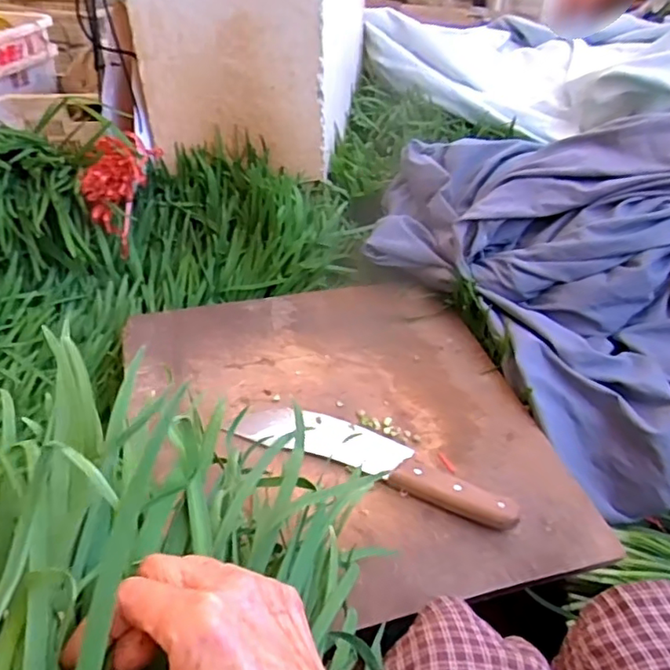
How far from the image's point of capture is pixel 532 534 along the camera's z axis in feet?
1.789

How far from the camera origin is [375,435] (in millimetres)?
619

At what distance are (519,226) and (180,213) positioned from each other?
491mm

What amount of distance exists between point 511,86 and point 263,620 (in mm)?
1477

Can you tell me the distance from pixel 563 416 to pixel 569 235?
21.5 cm

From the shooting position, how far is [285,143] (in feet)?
2.832

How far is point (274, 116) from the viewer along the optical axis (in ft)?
2.779

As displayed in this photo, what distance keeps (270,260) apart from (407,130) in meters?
0.475

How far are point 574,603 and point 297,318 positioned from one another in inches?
17.72

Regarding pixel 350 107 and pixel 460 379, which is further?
pixel 350 107

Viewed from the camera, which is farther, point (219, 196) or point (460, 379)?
point (219, 196)

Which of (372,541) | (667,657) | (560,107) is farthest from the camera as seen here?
(560,107)

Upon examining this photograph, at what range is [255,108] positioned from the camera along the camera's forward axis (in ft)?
2.766

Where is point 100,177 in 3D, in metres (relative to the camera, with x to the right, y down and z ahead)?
(-0.319, -0.214, 0.810)

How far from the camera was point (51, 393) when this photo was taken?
75.4cm

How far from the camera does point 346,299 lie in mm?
809

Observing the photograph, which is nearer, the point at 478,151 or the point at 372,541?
the point at 372,541

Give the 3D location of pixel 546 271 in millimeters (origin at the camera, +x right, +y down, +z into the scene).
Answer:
(252, -76, 711)

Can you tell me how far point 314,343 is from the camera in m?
0.727

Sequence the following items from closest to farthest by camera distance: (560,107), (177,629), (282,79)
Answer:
(177,629) → (282,79) → (560,107)

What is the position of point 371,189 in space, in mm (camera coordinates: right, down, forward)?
(57, -226, 927)

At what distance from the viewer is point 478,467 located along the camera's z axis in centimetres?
61.0

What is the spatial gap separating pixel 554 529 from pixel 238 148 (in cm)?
65.7
